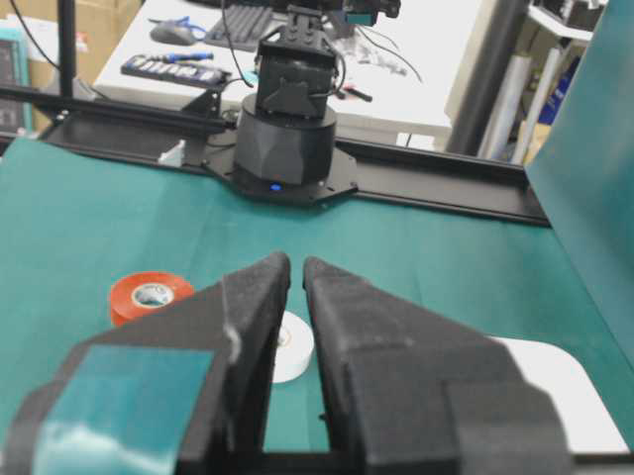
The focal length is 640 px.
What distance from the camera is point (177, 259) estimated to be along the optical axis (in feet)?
2.172

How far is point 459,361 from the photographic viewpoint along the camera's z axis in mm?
85

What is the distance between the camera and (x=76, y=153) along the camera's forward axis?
2.706ft

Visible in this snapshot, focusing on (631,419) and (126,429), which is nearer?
(126,429)

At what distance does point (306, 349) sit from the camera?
1.794 ft

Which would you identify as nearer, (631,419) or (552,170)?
(631,419)

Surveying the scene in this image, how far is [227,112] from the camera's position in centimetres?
100.2

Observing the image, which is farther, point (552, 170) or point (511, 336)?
point (552, 170)

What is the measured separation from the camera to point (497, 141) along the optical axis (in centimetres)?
292.0

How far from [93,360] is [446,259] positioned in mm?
699

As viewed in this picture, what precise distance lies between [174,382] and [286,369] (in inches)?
18.07

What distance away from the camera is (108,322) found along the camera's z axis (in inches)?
22.20

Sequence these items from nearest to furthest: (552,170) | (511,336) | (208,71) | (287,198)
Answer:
(511,336), (287,198), (552,170), (208,71)

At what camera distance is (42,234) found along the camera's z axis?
0.659m

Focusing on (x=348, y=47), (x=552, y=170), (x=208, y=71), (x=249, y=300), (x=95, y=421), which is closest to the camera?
(x=95, y=421)

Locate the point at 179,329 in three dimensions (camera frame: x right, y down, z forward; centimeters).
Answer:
(-2.0, 1.2, 9.6)

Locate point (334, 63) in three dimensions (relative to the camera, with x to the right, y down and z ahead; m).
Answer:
(0.025, -0.219, 0.770)

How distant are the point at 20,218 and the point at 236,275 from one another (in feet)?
2.032

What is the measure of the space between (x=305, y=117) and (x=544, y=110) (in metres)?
2.453

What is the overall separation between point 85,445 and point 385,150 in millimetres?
926

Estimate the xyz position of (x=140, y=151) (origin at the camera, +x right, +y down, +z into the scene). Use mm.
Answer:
(-230, -126, 858)

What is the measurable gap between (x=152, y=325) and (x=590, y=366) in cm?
61.4

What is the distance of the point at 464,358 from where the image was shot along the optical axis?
8.6cm
